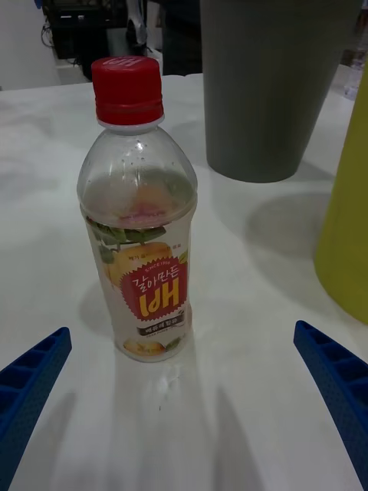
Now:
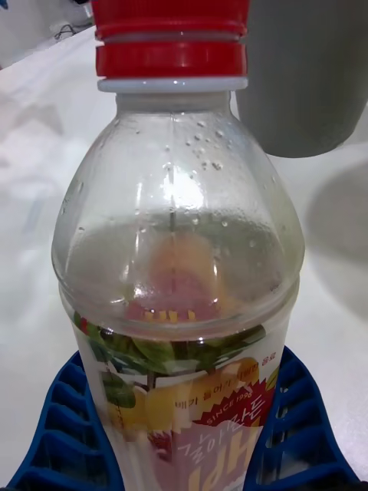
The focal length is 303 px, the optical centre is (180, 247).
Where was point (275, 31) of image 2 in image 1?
[239, 62]
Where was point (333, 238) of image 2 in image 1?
[269, 236]
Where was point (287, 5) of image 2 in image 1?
[248, 44]
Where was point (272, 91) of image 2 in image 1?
[233, 115]
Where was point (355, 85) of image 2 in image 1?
[295, 124]
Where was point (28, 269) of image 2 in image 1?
out of view
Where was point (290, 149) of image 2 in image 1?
[243, 173]
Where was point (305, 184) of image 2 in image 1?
[252, 199]
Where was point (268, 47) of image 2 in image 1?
[233, 75]
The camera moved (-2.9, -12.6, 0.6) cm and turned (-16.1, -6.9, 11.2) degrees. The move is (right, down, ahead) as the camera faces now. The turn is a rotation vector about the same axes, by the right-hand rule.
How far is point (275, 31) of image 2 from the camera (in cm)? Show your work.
Same point in image 1: (239, 62)
Lens distortion: too large to triangulate
Depth ≈ 26.0 cm
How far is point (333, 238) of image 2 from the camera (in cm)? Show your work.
Same point in image 1: (269, 236)
Lens distortion: small
Without the rotation = (269, 236) rotated by (16.1, 6.9, -11.2) degrees = (304, 122)
Shift in y = 122 − 238 = -116 px
Pixels from centre = 122 − 247 = -125 px
Depth = (focal length × move down − pixels from centre × move ahead) / shift = (303 × (-12.6) − (-125) × 0.6) / (-116) = (-3817.8 − (-75)) / (-116) = -3742.8 / (-116) = 32.3 cm
